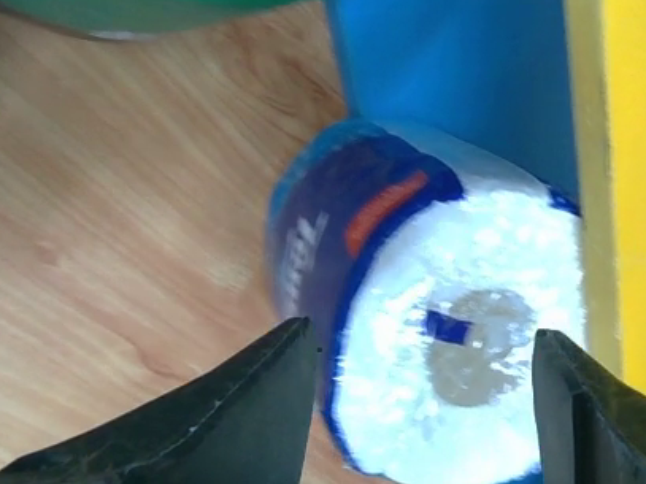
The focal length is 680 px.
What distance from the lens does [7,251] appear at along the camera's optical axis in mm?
249

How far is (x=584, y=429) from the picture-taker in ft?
0.288

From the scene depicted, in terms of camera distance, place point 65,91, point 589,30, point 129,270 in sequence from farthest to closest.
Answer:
point 129,270, point 65,91, point 589,30

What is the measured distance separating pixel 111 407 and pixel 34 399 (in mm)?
27

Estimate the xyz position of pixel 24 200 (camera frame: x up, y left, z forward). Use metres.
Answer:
(0.013, 0.097, 0.248)

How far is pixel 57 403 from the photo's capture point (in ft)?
0.885

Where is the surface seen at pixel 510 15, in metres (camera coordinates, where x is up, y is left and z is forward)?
(0.106, -0.088, 0.310)

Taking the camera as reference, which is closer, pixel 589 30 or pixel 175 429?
pixel 175 429

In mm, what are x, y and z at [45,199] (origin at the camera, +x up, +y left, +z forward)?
(14, 92, 251)

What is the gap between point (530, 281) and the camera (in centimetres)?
20.3

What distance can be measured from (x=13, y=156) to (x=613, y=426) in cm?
21.7

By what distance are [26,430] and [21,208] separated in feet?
0.268

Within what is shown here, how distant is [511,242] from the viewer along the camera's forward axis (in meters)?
0.197

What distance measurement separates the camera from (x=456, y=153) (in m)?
0.217

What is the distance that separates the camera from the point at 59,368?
0.875ft

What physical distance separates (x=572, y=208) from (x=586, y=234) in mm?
10

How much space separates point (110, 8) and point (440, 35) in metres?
0.164

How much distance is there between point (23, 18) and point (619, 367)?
21.1 cm

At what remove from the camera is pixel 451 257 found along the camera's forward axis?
0.194m

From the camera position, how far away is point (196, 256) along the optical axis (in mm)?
280

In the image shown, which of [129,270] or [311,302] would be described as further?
[129,270]

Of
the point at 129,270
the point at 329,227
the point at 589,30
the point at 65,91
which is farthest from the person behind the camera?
the point at 129,270

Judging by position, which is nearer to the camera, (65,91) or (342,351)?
(342,351)
